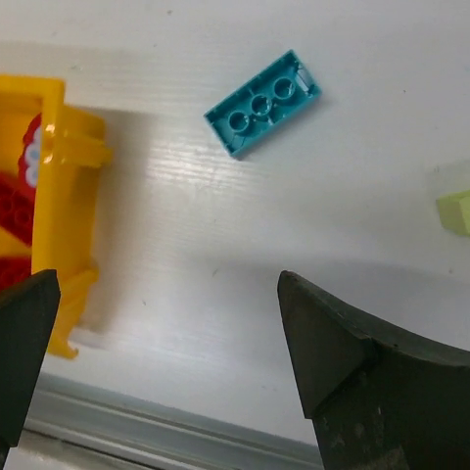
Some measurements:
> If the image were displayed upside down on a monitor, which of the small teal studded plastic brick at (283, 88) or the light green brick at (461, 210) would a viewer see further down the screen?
the small teal studded plastic brick
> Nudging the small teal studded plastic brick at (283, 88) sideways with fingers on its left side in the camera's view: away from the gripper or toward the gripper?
away from the gripper
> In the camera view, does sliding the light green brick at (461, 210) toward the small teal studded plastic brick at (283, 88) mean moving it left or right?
left
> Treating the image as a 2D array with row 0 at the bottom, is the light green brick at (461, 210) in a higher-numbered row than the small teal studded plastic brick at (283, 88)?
no
